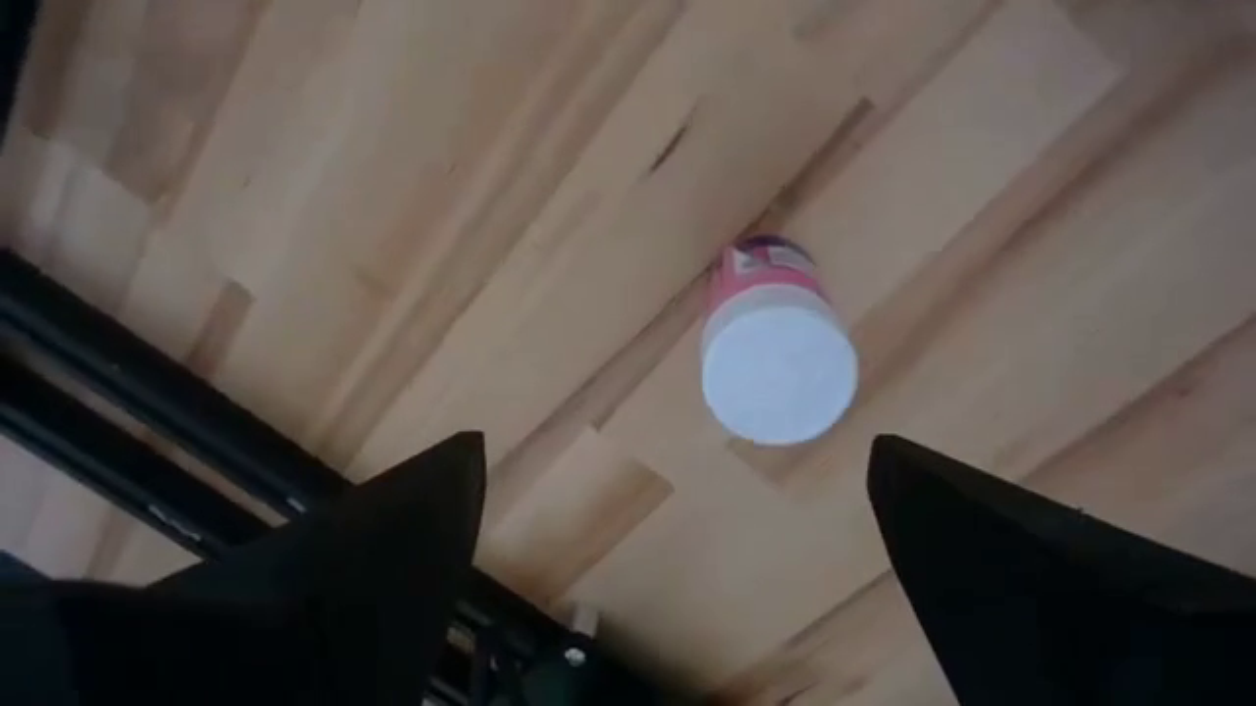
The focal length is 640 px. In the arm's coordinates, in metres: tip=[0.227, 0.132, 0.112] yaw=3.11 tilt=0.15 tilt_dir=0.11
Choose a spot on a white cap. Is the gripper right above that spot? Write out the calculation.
White cap: pixel (778, 352)
Where the gripper would land: (706, 363)
Gap right in the image ≈ 0.017 m
Gap up in the image ≈ 0.004 m
Image right, in the arm's axes = (cos(yaw), sin(yaw)) = (cos(3.11), sin(3.11)) = (-1.000, 0.032)
Image up, in the arm's axes = (-sin(yaw), cos(yaw)) = (-0.032, -1.000)
Move = gap right × image right + gap up × image up = 0.017 × (-1.000, 0.032) + 0.004 × (-0.032, -1.000) = (-0.017, -0.003) m
Target = tip + move = (0.227, 0.132) + (-0.017, -0.003) = (0.210, 0.129) m
Length of the move = √((-0.017)² + (-0.003)²) = 0.017 m
Lined up (within 0.02 m)? 0.017 < 0.02, so yes
